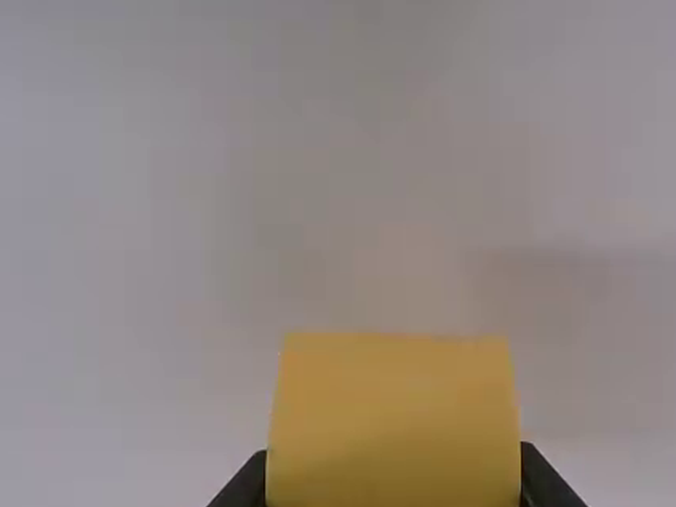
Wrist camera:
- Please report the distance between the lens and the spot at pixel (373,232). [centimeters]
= 12.2
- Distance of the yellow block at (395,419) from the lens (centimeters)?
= 7.9
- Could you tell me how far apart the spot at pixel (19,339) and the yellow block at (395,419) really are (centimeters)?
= 9.2
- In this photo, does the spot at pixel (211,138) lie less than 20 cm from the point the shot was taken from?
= Yes
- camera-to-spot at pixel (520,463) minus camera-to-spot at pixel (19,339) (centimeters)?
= -5.5
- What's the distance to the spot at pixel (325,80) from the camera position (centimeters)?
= 11.2
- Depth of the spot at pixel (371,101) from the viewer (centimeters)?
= 11.3
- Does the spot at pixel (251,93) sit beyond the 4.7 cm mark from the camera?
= Yes
